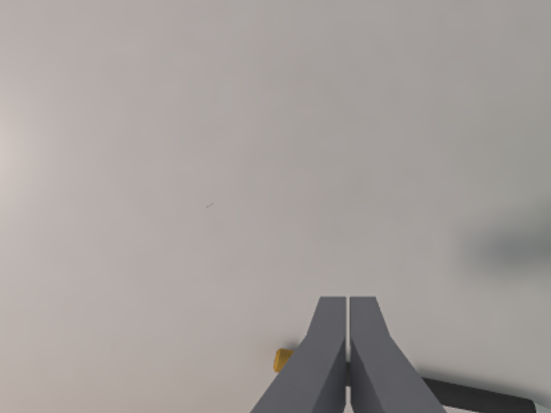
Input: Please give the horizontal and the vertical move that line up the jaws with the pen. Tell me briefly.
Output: Slide 4.2 cm to the right and 4.7 cm down.
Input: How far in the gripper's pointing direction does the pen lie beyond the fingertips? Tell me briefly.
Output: Roughly 3.4 cm.
